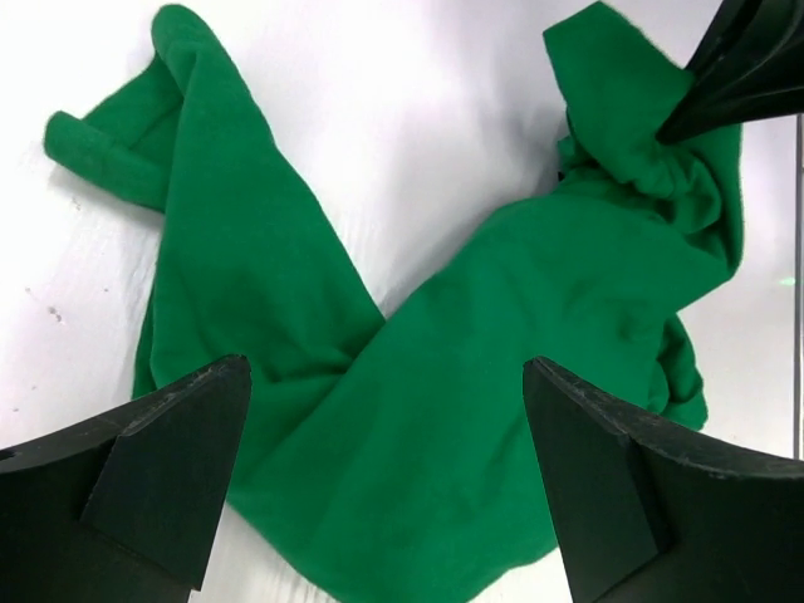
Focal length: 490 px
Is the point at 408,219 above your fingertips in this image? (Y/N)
Y
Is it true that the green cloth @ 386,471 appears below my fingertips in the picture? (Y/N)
Y
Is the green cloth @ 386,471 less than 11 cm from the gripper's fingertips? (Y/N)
Y
